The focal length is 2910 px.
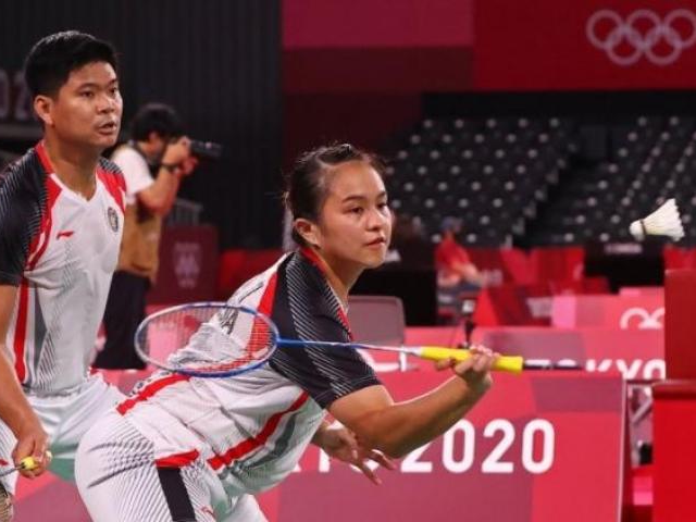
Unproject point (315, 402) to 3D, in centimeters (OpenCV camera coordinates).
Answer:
(-6, 27, 556)

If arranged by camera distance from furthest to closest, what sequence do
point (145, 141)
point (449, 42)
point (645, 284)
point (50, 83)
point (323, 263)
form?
point (449, 42) > point (645, 284) > point (145, 141) > point (50, 83) > point (323, 263)

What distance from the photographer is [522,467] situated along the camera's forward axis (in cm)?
809

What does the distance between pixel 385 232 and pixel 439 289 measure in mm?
17898

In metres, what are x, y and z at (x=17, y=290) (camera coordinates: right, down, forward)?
(-0.74, 0.07, 6.54)

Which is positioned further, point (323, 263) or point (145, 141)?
point (145, 141)

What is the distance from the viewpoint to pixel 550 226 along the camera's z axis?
37629 mm

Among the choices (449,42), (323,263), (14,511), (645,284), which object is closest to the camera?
(323,263)

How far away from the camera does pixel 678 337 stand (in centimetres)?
767

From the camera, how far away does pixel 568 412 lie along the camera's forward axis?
8099 mm

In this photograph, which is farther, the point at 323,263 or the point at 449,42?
the point at 449,42

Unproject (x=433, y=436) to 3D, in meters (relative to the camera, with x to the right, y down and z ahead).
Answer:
(0.15, 0.31, 5.21)

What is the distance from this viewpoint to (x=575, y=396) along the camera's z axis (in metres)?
8.10

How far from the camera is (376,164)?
5.70 m

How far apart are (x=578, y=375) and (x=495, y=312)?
8.74 m

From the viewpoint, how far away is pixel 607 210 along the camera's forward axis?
37134 mm

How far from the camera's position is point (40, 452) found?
587 cm

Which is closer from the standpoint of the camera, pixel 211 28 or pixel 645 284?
pixel 645 284

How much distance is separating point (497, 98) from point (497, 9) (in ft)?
10.5

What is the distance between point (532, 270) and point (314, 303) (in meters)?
21.4

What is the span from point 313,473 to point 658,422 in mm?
1252

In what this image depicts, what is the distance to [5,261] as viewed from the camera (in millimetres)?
6324

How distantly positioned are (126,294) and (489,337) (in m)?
2.09
